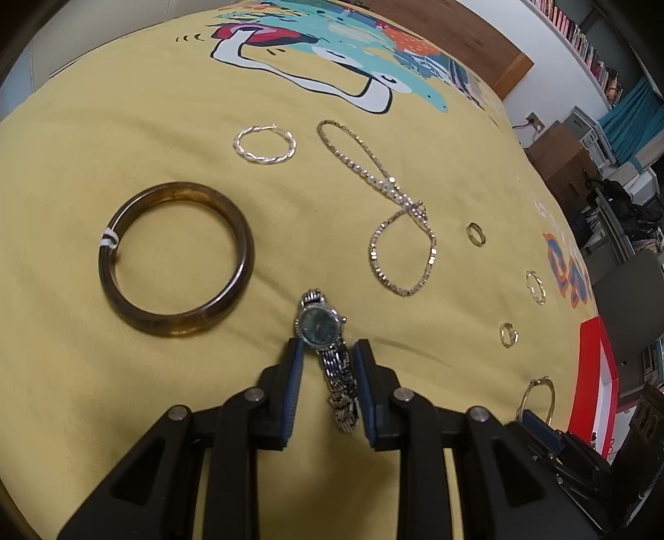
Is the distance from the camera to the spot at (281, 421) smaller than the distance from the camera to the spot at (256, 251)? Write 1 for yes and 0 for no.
1
